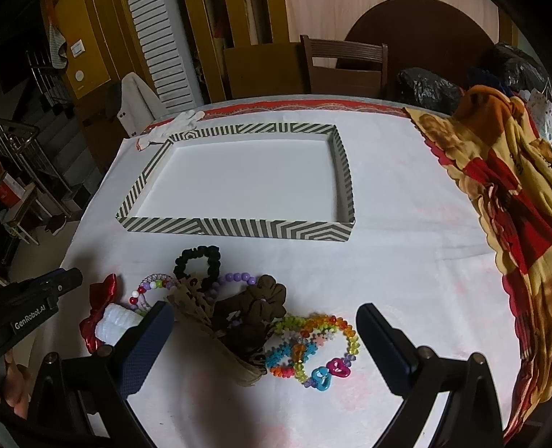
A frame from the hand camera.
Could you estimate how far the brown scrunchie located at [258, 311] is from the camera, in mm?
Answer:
approx. 194 millimetres
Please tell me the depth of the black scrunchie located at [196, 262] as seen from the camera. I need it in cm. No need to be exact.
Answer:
approx. 25 centimetres
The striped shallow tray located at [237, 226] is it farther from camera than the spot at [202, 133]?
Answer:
no
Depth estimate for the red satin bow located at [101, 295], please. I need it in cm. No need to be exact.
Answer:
approx. 21 centimetres
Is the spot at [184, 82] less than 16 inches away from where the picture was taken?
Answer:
no
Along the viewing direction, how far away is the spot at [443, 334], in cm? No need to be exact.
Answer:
approx. 18 centimetres
